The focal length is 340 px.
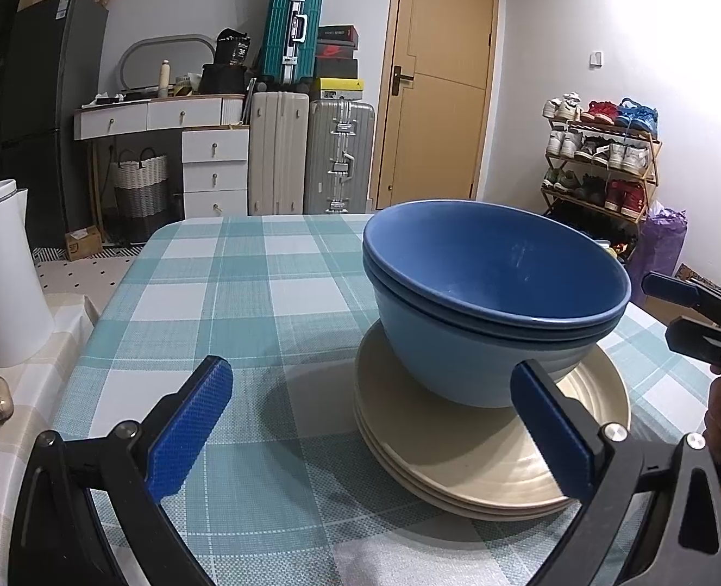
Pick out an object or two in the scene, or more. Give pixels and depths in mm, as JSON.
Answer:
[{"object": "shoe rack", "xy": [602, 161], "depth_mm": 1517}, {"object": "counter", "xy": [205, 301], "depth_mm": 386}]

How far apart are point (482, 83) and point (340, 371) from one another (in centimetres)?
333.9

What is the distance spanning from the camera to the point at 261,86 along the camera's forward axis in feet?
5.356

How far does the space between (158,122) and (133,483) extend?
2.128m

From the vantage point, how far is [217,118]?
162.2cm

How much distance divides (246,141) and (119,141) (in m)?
0.974

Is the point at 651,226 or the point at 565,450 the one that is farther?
the point at 651,226

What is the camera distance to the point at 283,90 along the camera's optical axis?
1673 millimetres

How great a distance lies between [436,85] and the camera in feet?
8.288

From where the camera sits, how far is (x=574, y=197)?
1.818m

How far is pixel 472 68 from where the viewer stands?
2.520m

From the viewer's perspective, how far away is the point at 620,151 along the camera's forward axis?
1397mm

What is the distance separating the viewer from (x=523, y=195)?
2667 mm

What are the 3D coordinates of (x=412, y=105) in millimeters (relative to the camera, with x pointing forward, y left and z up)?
(2573, -451, 1636)

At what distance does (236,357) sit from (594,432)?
1.001 feet

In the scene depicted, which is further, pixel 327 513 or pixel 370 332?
pixel 370 332

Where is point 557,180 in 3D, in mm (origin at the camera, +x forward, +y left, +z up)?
(1968, -1400, 773)

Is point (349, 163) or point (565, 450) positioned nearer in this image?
point (565, 450)
